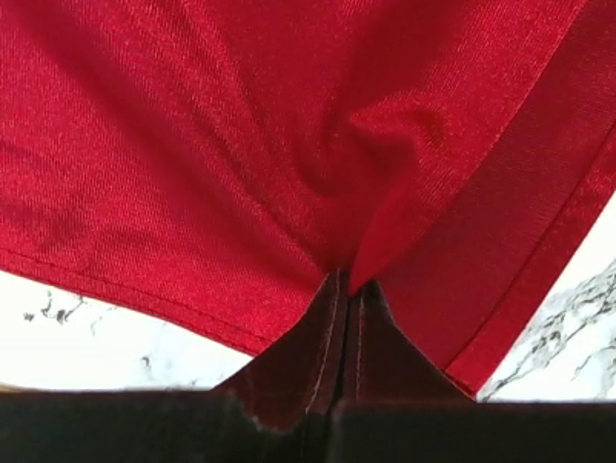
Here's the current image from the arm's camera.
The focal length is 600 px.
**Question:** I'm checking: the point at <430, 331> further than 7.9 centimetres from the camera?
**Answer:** yep

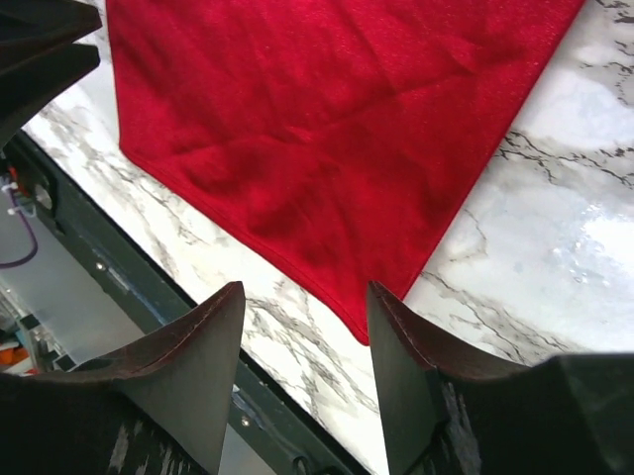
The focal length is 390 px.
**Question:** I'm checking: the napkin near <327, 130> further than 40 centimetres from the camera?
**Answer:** nope

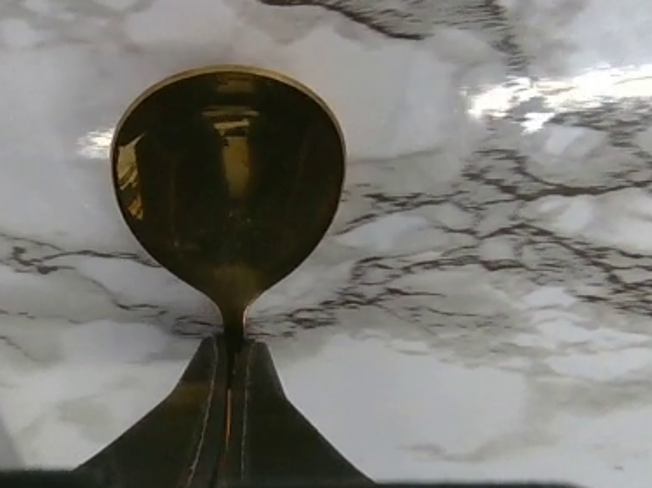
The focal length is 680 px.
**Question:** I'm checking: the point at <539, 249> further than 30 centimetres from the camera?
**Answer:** nope

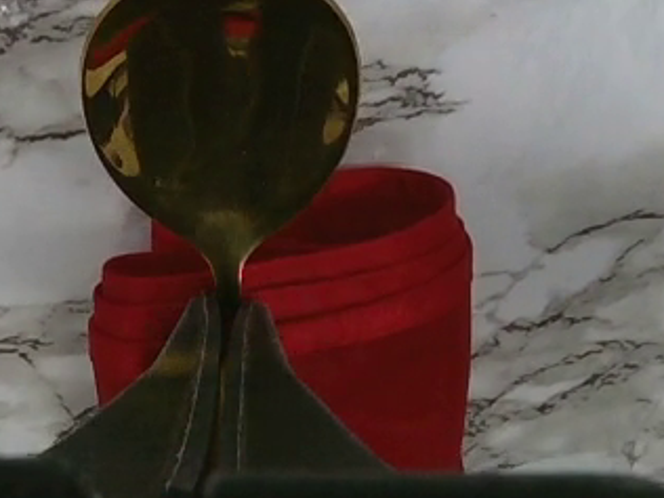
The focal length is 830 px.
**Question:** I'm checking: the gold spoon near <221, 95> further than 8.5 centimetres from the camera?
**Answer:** yep

